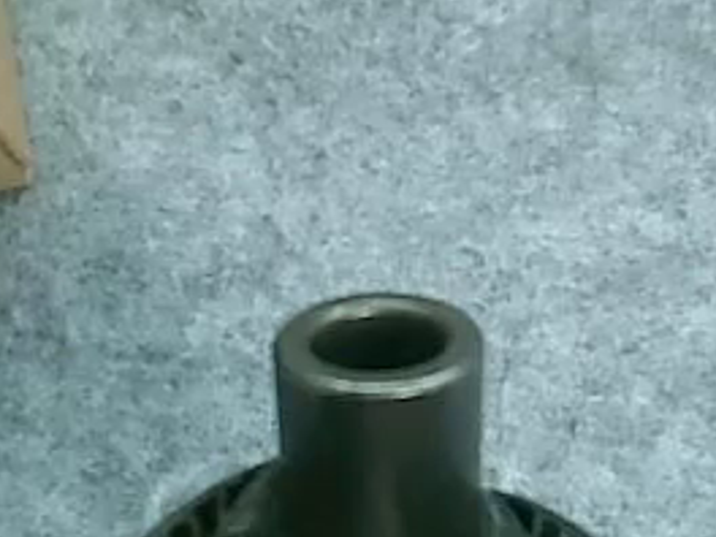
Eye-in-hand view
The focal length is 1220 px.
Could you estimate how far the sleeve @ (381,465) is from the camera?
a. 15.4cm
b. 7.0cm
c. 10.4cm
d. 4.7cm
c.
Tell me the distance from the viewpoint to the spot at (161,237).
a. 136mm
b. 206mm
b.
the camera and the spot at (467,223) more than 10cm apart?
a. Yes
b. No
a.
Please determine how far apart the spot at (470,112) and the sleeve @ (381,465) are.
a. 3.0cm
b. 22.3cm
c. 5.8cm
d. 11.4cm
d.
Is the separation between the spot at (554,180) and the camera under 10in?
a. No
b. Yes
b.
